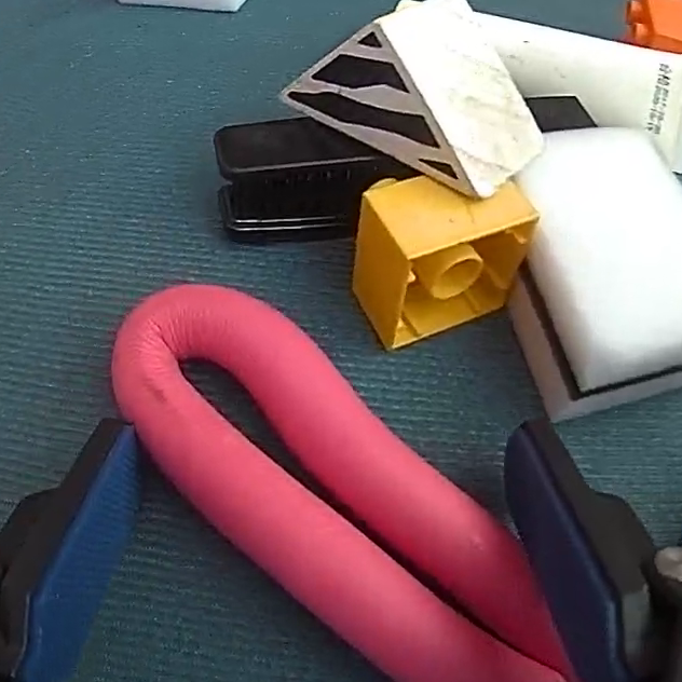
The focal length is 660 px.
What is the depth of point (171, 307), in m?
0.13
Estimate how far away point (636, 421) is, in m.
0.13
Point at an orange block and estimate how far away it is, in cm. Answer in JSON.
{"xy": [666, 26], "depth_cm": 17.9}
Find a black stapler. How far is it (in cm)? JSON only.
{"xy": [304, 177], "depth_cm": 14.2}
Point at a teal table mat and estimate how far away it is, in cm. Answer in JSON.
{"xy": [78, 128], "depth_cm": 18.1}
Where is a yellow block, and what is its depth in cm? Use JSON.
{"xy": [439, 258], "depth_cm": 13.0}
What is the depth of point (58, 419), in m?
0.13
